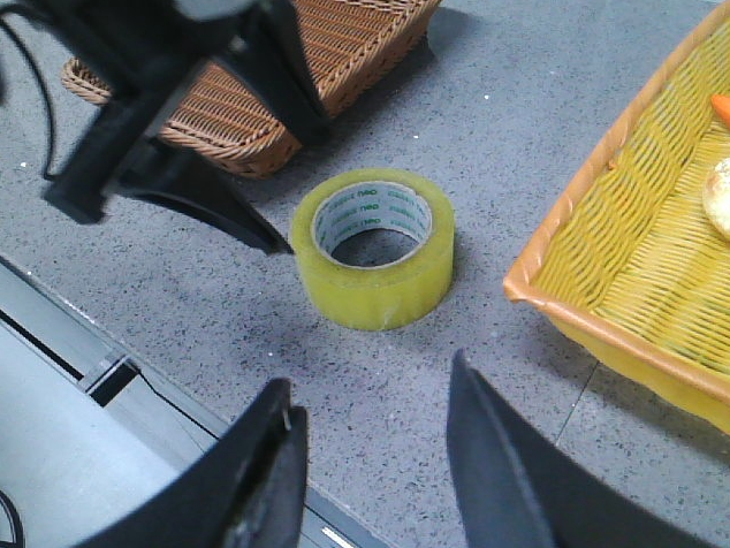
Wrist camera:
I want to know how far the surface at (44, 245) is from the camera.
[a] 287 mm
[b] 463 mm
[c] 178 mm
b
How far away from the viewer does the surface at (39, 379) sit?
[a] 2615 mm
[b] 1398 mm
b
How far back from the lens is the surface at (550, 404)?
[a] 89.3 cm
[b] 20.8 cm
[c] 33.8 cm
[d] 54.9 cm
c
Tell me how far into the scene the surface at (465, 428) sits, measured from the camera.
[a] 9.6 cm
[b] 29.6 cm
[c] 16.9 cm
a
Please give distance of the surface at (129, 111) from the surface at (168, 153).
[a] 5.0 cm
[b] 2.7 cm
b
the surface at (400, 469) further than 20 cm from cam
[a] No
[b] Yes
b
